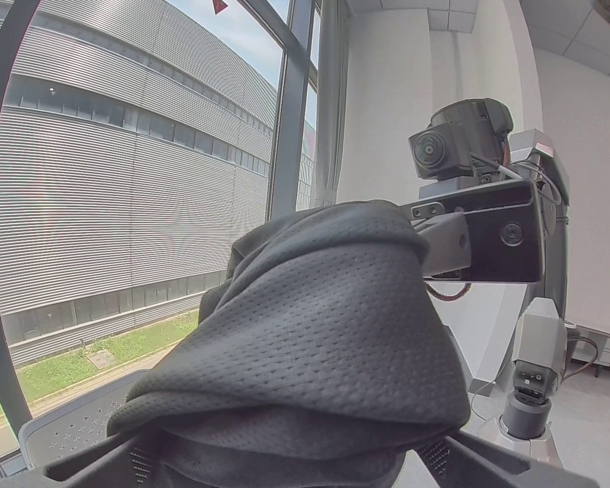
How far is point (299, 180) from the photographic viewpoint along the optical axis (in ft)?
5.580

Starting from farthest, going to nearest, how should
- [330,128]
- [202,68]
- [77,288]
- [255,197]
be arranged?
[330,128]
[255,197]
[202,68]
[77,288]

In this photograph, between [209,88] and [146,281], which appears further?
[209,88]

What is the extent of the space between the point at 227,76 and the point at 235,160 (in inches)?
17.49

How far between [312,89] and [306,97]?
33.6 centimetres

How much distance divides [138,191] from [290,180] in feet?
3.359

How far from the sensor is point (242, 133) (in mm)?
1346

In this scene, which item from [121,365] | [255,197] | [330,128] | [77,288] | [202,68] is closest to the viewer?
[77,288]

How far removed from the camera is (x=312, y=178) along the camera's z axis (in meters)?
1.982

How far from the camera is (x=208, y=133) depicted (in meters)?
1.106

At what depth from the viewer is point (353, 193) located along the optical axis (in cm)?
209.7

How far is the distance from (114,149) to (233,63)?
2.801ft

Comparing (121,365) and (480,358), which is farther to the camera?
(480,358)

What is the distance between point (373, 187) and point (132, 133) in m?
1.732

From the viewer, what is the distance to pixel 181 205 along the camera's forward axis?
3.275 feet

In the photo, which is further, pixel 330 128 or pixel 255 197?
pixel 330 128

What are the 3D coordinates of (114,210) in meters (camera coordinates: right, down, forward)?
(-0.627, -0.136, 0.715)

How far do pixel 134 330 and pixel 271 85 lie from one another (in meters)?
1.639

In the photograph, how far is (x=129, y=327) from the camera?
2.570 ft

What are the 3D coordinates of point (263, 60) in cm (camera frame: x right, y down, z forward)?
(-23.5, -118.3, 144.9)

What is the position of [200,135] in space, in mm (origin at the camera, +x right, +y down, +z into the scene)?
(-455, -501, 1060)

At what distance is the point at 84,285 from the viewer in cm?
62.1

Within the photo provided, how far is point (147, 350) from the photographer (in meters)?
0.857
